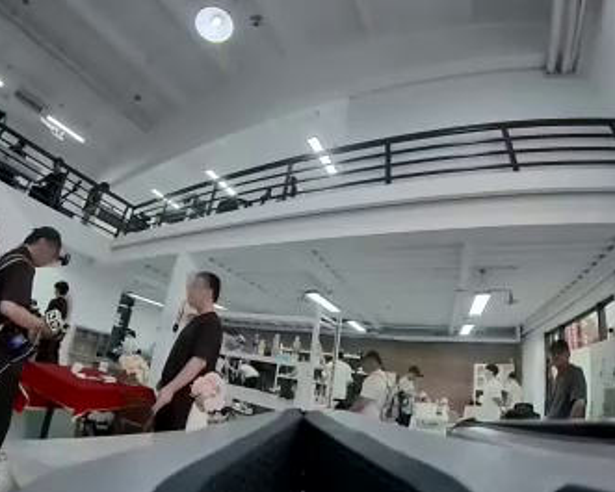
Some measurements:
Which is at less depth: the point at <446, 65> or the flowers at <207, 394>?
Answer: The flowers at <207, 394> is in front.
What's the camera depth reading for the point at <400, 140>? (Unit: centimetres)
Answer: Close to 305cm.
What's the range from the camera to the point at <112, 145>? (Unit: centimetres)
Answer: It's roughly 655cm from the lens.
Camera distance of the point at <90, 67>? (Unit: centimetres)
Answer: Depth: 449cm.
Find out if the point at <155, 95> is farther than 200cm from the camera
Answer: Yes
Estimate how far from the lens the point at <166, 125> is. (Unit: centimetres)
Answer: Maybe 590cm.
